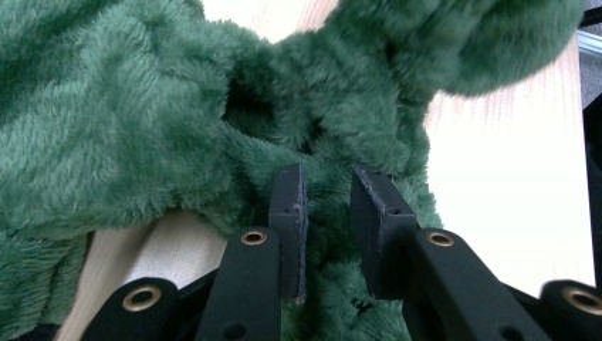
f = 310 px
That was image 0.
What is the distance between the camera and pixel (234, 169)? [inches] roughly 3.5 inches
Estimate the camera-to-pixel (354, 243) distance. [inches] roughly 3.8 inches
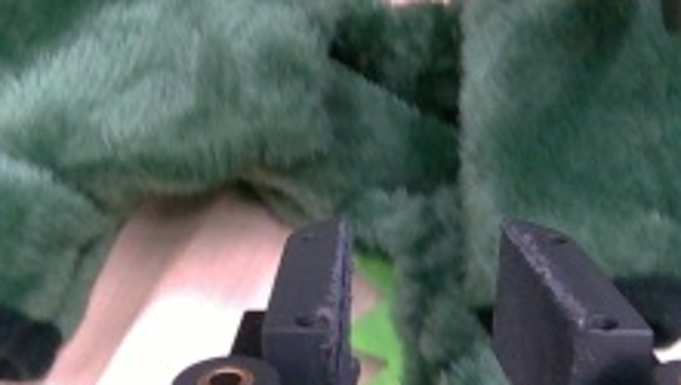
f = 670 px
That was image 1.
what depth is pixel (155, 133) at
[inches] roughly 5.6 inches
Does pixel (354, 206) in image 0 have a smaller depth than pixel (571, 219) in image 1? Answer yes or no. yes
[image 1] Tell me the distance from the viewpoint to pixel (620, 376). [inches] roughly 2.7 inches
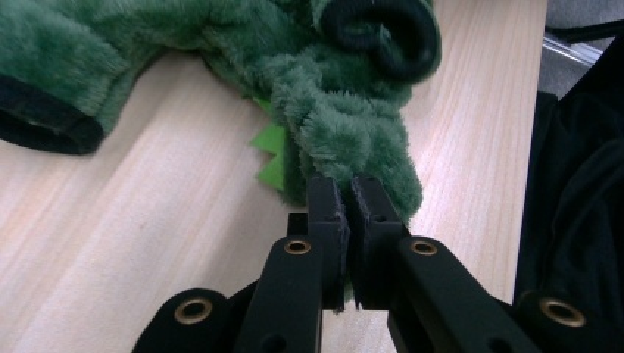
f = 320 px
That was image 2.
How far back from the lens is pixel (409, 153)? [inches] roughly 6.6 inches
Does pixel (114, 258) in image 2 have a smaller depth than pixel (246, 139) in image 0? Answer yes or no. no
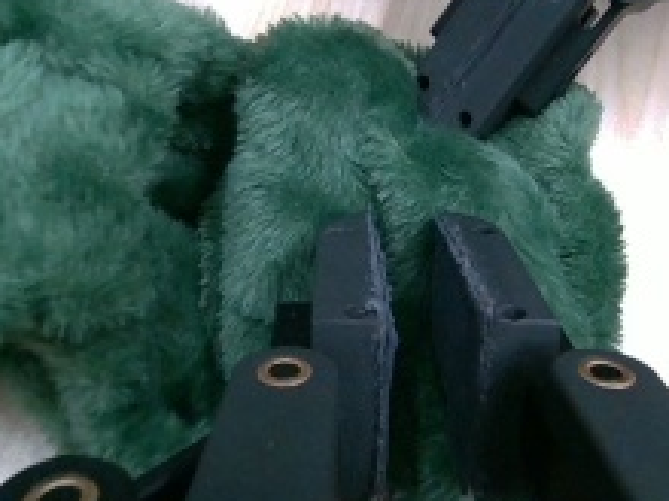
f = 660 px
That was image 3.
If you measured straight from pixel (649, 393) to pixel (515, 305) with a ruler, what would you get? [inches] roughly 0.7 inches
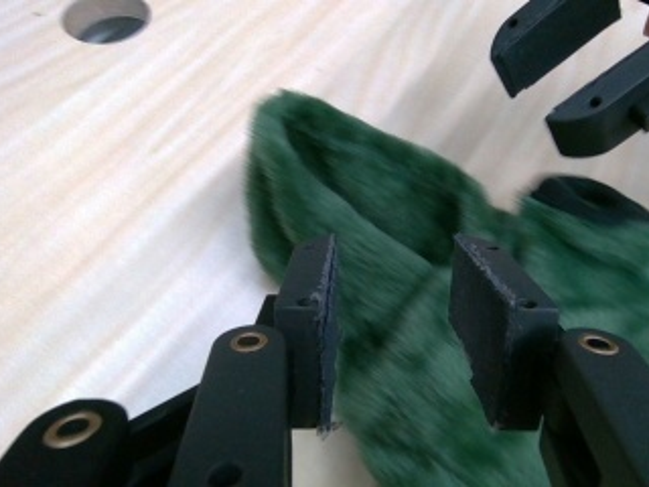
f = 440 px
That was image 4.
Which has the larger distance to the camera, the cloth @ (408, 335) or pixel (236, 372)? the cloth @ (408, 335)
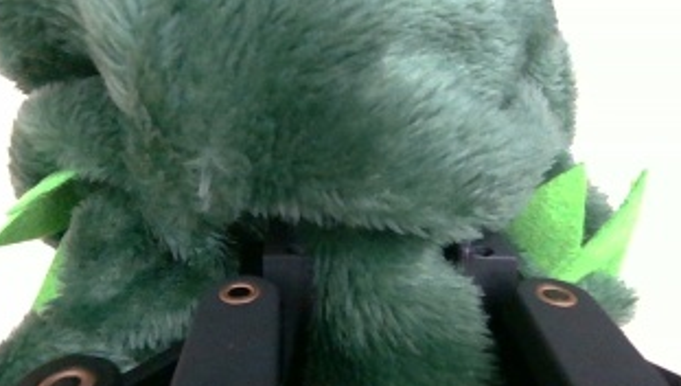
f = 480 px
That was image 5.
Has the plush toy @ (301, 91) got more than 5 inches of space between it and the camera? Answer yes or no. no
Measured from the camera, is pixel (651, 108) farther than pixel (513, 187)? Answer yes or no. yes
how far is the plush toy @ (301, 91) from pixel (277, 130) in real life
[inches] roughly 0.3 inches
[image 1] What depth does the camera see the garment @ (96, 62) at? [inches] roughly 6.0 inches
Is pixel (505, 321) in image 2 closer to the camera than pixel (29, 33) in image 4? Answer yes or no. yes
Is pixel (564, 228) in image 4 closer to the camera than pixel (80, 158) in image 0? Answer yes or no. no
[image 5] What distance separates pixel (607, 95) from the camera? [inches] roughly 5.4 inches
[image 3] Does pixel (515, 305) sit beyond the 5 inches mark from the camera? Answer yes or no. no
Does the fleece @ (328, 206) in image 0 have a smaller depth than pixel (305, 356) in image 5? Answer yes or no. no
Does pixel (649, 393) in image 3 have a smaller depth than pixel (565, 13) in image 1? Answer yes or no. yes
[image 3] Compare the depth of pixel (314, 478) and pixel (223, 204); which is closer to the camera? pixel (314, 478)
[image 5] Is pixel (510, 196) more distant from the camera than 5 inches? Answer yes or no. no
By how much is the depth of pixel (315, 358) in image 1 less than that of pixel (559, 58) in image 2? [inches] 40.8 inches
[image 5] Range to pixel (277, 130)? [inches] roughly 2.9 inches
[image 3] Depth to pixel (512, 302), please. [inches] roughly 3.1 inches
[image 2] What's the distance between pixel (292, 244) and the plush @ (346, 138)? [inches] roughly 1.6 inches
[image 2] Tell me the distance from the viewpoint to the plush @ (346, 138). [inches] roughly 3.8 inches
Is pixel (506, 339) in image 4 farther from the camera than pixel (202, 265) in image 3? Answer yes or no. no
